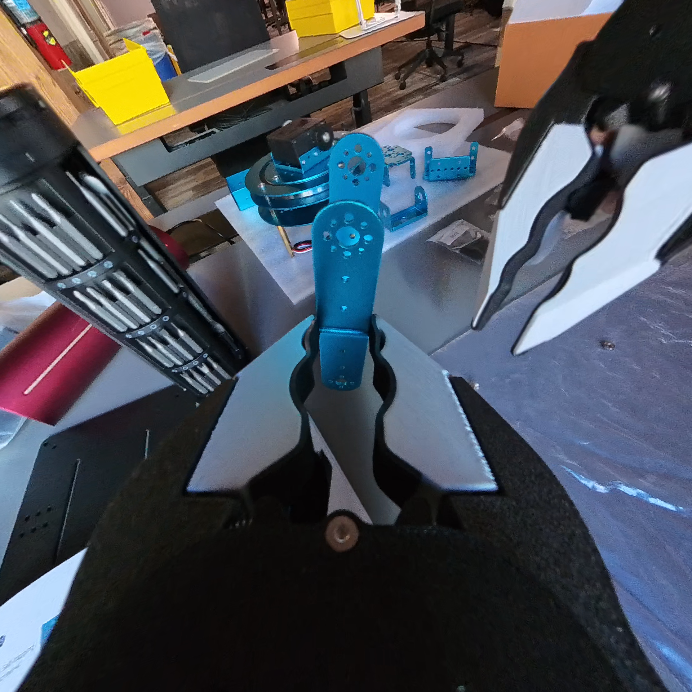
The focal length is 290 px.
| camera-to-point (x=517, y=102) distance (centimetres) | 41 |
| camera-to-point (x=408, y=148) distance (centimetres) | 38 |
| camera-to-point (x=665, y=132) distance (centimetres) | 12 |
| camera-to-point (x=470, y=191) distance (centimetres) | 32 |
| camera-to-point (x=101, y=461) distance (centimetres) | 21 |
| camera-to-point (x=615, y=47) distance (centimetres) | 12 |
